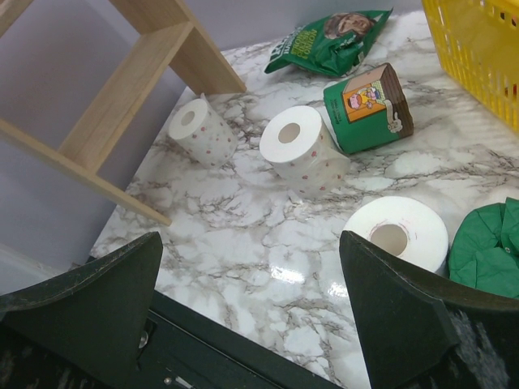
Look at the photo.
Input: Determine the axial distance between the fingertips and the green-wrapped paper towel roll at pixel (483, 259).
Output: 5.6 cm
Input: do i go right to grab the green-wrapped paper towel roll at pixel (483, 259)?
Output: yes
